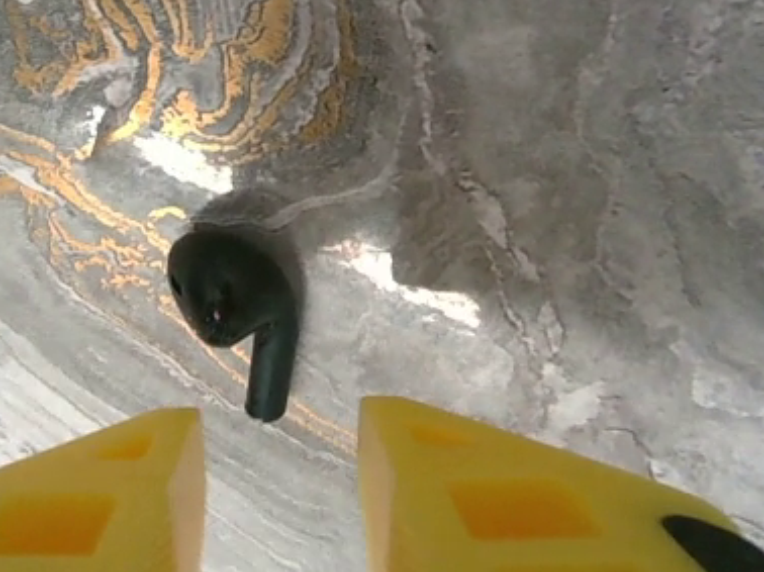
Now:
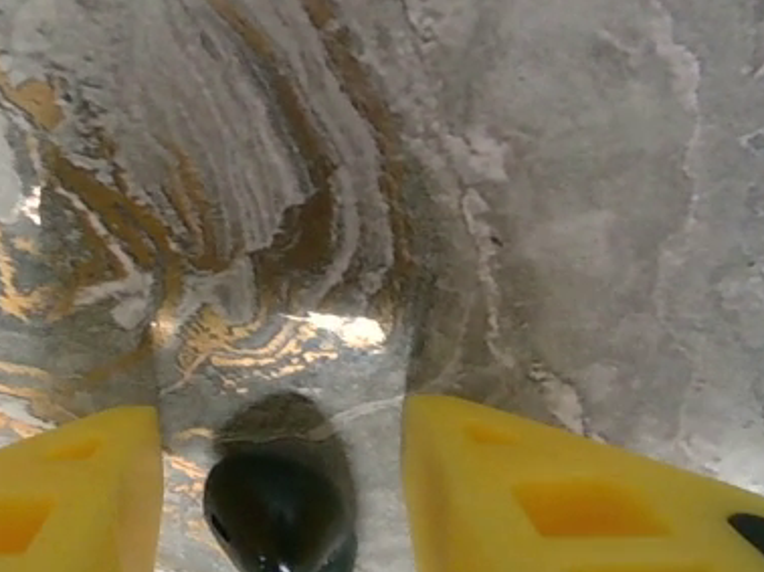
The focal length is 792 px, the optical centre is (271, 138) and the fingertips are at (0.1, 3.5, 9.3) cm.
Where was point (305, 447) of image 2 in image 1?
[260, 234]
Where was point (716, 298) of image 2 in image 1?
[632, 121]
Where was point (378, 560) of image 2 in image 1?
[321, 353]
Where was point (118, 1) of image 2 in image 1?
out of view
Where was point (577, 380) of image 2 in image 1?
[501, 193]
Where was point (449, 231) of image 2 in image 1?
[389, 35]
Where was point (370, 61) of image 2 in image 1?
out of view
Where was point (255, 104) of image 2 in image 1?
out of view
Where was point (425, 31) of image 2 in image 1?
out of view
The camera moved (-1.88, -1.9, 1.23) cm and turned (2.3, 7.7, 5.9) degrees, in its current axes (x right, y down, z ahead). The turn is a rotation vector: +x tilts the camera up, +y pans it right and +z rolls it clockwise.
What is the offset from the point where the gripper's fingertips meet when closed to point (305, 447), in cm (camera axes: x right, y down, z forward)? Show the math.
In image 1: (260, 234)
Lens distortion: small
With the camera's turn undone = (260, 234) rotated by (-2.3, -7.7, -5.9) degrees = (164, 274)
Disparity in y = 274 - 447 = -173 px
Pixels from centre = 274 - 138 = 136 px
Depth = (focal length * move down - pixels from centre * move ahead) / disparity = (792 * (-1.9) - 136 * 1.23) / (-173) = (-1504.8 - 167.28) / (-173) = -1672.08 / (-173) = 9.7 cm
Right of the camera = (x - centre x) * depth / focal length = (305 - 271) * 9.7 / 792 = 0.4 cm
Down from the camera = (y - centre y) * depth / focal length = (447 - 138) * 9.7 / 792 = 3.8 cm
Offset = (right, down, depth) - fingertips = (0.4, 3.8, 9.7) - (0.1, 3.5, 9.3) = (0.3, 0.3, 0.4) cm
Would closing now pinch that exact spot? yes
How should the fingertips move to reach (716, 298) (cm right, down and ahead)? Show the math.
In image 1: (632, 121)
Lens distortion: small
With the camera's turn undone = (632, 121) rotated by (-2.3, -7.7, -5.9) degrees = (508, 123)
Disparity in x = 508 - 716 = -208 px
Pixels from centre = 508 - 271 = 237 px
Depth = (focal length * move right - pixels from centre * move ahead) / disparity = (792 * (-1.88) - 237 * 1.23) / (-208) = (-1488.96 - 291.51) / (-208) = -1780.47 / (-208) = 8.6 cm
Right of the camera = (x - centre x) * depth / focal length = (716 - 271) * 8.6 / 792 = 4.8 cm
Down from the camera = (y - centre y) * depth / focal length = (298 - 138) * 8.6 / 792 = 1.7 cm
Offset = (right, down, depth) - fingertips = (4.8, 1.7, 8.6) - (0.1, 3.5, 9.3) = (4.7, -1.8, -0.7) cm
Would closing now pinch that exact spot? no
